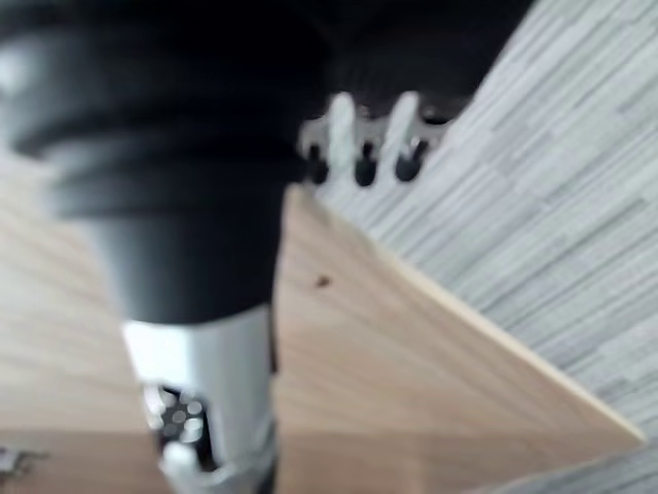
- Let me know whether pixel (x=223, y=438) is farther from the camera than 3 centimeters. Reply YES or NO.
- YES
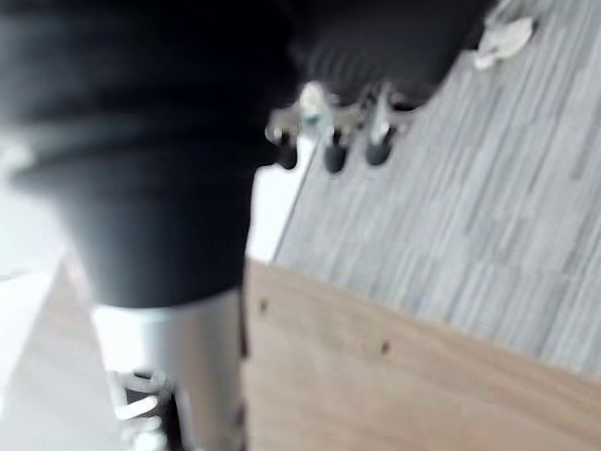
- Let me know whether pixel (x=506, y=358) is farther from the camera than 21 centimeters. Reply YES or NO.
- YES
